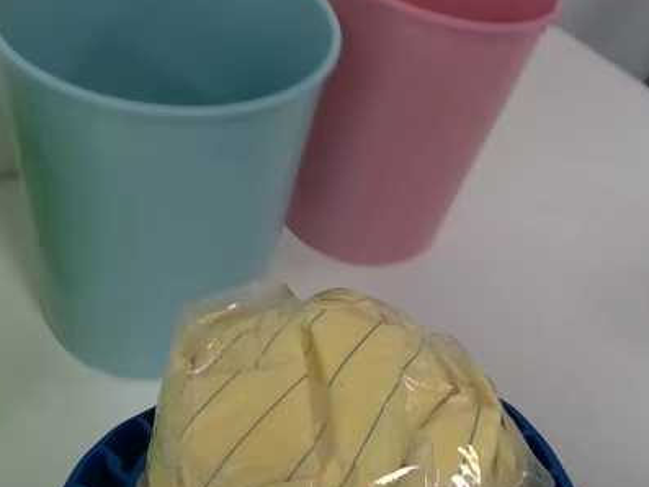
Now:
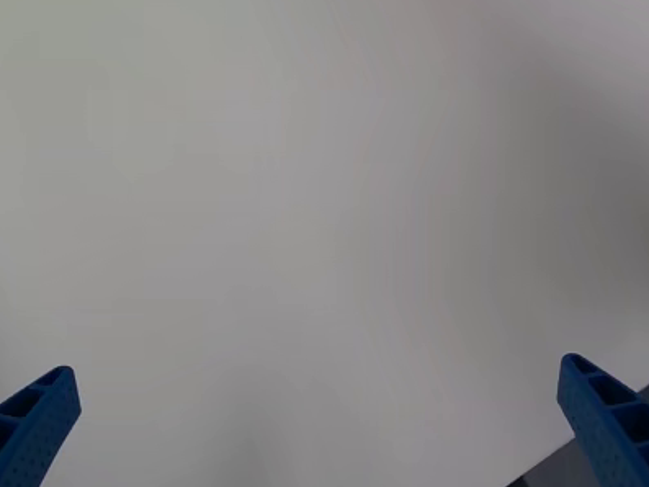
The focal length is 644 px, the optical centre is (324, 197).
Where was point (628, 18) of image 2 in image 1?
[573, 360]
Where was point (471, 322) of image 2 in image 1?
out of view
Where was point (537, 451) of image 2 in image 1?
out of view
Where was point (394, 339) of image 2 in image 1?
out of view
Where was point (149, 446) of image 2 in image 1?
out of view
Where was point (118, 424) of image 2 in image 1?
out of view
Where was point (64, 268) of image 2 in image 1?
out of view
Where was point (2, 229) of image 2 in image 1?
out of view
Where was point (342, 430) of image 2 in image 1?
out of view
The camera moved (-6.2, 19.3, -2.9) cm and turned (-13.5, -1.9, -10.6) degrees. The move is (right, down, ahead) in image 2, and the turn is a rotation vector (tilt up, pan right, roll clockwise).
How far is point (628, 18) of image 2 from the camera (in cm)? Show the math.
Match in image 1: (573, 360)
Lens distortion: small
Without the rotation = (573, 360) rotated by (13.5, 1.9, 10.6) degrees = (568, 250)
Parallax in y = 250 - 18 = 232 px
Pixels from centre = 250 - 197 = 53 px
Depth = (focal length * move down - pixels from centre * move ahead) / parallax = (644 * 19.3 - 53 * (-2.9)) / 232 = (12429.2 - (-153.7)) / 232 = 12582.9 / 232 = 54.2 cm
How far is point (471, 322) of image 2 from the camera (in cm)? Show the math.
Match in image 1: out of view, so can't triangulate
Estimated depth ≈ 35.0 cm
